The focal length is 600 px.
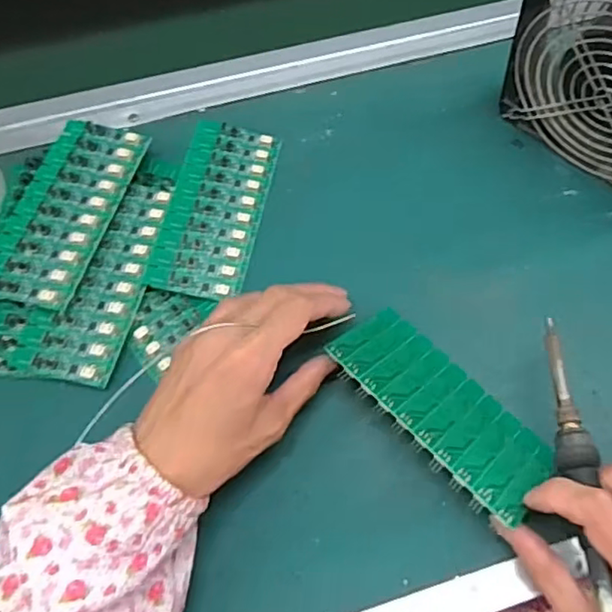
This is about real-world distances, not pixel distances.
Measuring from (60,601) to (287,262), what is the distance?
22.5cm

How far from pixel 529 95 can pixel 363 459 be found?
272 mm

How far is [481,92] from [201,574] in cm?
37.9

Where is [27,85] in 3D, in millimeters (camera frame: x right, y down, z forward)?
(-291, -236, 653)

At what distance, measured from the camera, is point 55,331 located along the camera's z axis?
40.6 cm

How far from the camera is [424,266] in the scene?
41.7cm

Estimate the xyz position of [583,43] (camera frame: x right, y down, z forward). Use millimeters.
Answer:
(172, -163, 339)

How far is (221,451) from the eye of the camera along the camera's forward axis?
0.314 meters

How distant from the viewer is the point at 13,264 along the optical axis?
1.349ft

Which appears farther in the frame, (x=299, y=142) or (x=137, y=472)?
(x=299, y=142)

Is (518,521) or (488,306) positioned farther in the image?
(488,306)

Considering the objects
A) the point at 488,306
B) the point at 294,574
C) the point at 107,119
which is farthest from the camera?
the point at 107,119

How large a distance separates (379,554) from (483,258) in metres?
0.200

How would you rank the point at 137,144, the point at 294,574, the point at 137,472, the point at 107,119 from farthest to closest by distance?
the point at 107,119 > the point at 137,144 > the point at 294,574 > the point at 137,472

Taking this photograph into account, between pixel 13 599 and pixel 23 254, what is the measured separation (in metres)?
0.207

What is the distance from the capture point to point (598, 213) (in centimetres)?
40.4

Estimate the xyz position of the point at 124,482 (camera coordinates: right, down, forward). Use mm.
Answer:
(-82, 80, 305)

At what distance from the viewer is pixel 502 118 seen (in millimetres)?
443

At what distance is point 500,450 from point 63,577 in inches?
8.67

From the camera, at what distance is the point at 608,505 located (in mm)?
275

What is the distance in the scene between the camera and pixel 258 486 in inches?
13.96

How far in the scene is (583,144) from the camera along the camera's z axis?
1.313ft

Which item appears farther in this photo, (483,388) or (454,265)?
(454,265)
